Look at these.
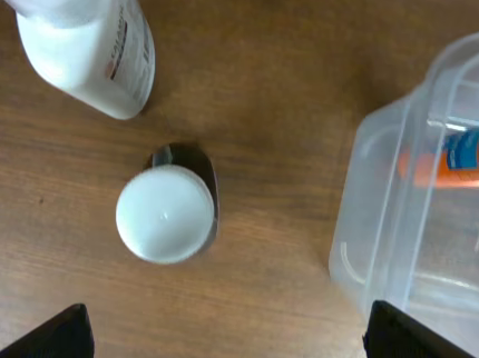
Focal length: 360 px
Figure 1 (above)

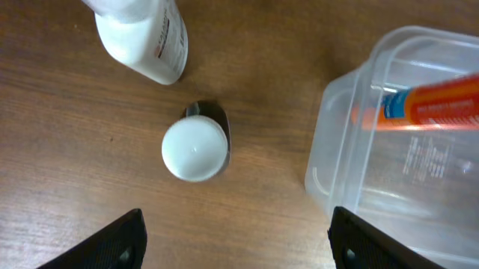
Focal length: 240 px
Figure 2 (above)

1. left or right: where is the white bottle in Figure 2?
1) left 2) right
1) left
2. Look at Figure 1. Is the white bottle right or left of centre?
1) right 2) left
2) left
